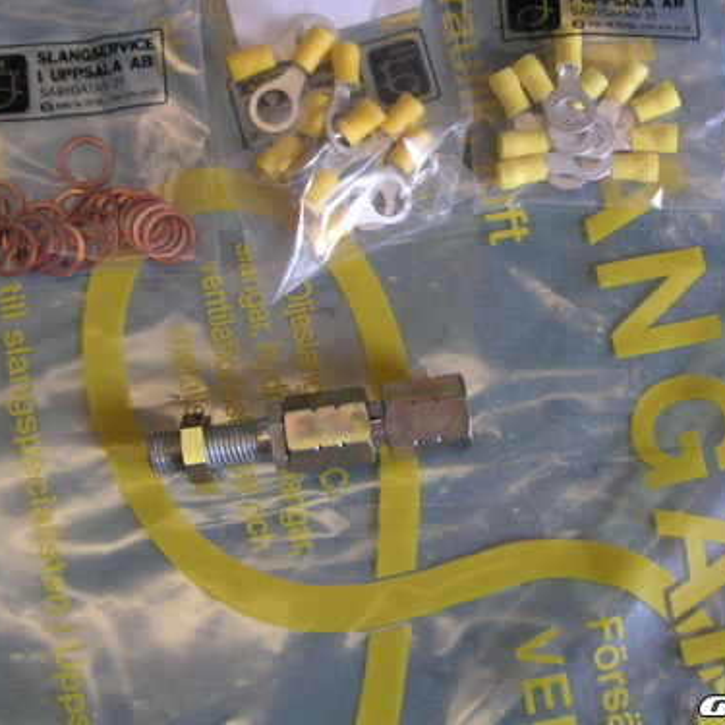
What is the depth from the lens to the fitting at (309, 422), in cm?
38.5
